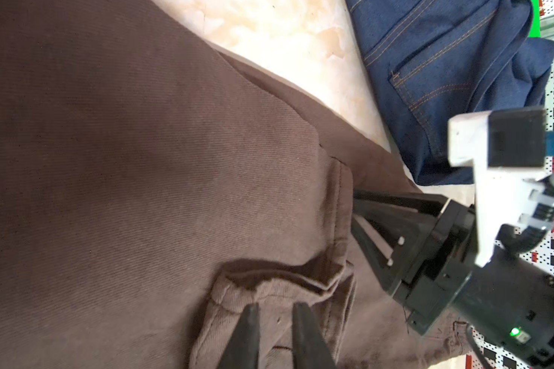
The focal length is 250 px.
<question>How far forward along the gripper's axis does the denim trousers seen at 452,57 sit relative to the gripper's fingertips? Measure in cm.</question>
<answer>Approx. 24 cm.</answer>
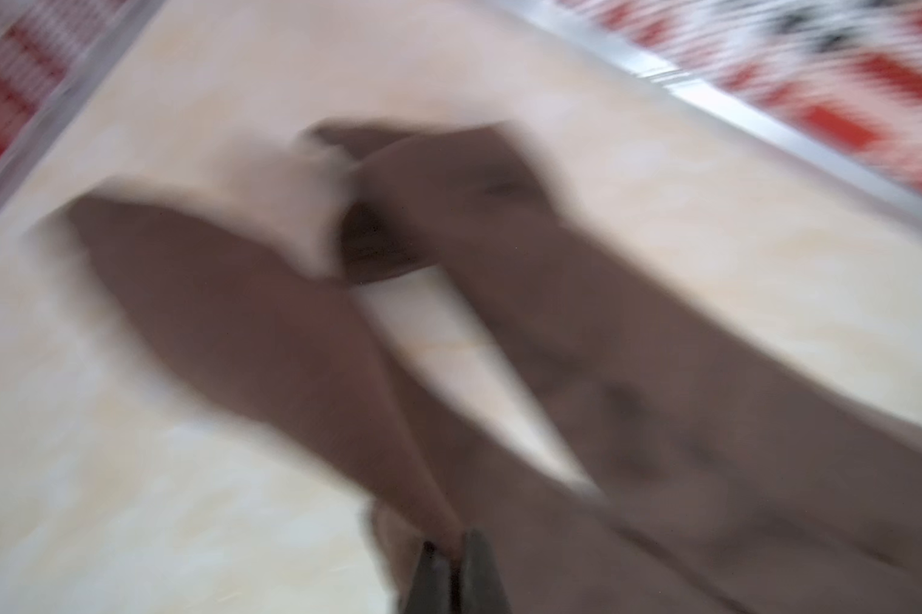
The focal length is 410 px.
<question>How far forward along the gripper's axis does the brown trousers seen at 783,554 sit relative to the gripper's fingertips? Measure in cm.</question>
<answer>Approx. 9 cm.</answer>
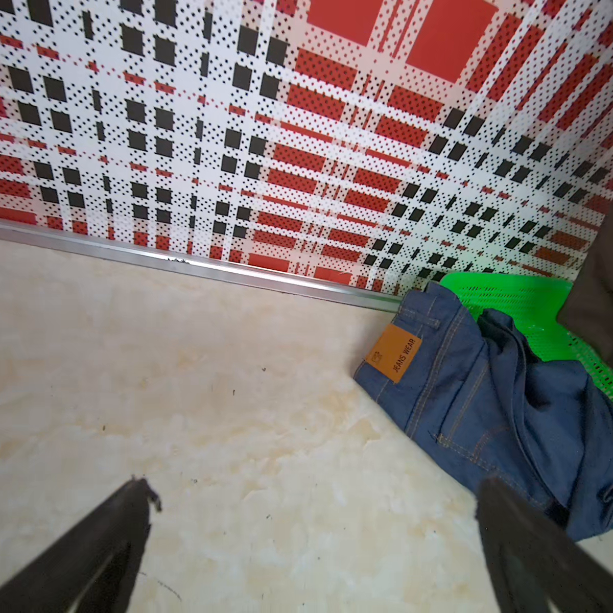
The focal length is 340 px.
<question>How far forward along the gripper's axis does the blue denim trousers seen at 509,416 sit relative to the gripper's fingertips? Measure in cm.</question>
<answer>Approx. 22 cm.</answer>
